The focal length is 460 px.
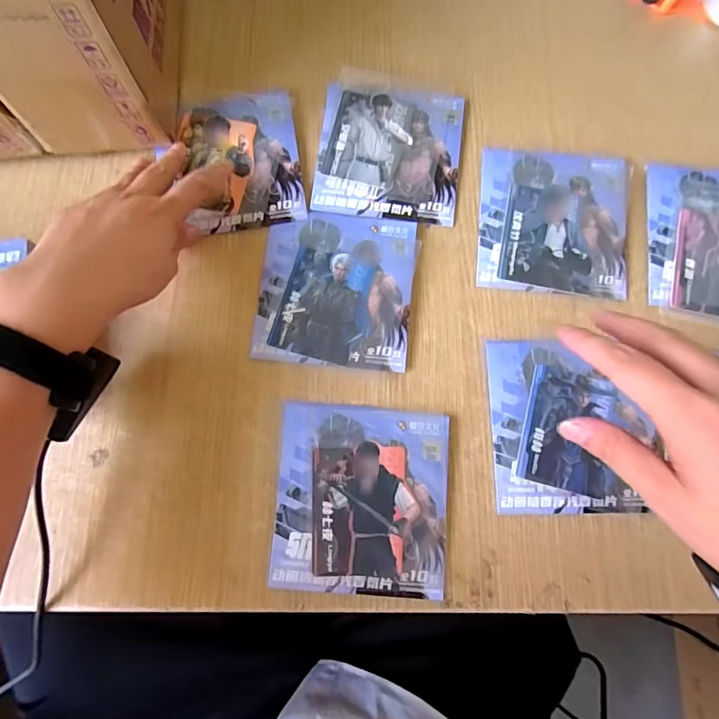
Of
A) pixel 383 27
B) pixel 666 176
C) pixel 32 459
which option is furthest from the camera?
pixel 383 27

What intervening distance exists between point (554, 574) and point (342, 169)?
37.7 cm

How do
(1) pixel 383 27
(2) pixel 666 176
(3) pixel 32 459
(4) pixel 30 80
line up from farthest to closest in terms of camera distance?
1. (1) pixel 383 27
2. (2) pixel 666 176
3. (4) pixel 30 80
4. (3) pixel 32 459

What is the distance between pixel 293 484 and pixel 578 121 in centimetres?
42.6

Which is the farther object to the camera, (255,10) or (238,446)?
(255,10)

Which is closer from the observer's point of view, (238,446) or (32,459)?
(32,459)

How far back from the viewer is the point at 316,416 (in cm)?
36.6

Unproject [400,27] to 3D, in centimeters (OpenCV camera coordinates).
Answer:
(4.1, -33.6, 46.7)

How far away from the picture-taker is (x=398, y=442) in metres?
0.36

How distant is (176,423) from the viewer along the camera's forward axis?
37.0 centimetres

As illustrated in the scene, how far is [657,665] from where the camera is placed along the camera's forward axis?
1.01m

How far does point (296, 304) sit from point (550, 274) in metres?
0.22

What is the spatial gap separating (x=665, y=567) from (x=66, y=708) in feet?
1.85

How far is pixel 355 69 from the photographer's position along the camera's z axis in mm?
448

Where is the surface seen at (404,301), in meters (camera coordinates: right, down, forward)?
(0.038, -0.049, 0.389)

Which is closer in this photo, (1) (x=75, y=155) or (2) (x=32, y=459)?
(2) (x=32, y=459)

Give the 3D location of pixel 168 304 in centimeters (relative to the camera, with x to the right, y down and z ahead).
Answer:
(-16.4, -4.7, 39.5)

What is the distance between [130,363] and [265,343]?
0.11m

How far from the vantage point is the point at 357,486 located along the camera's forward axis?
0.35 metres

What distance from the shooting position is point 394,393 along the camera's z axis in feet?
1.24

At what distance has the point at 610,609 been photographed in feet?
1.12

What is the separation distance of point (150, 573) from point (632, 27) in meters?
0.68

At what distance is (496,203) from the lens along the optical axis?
1.358 feet
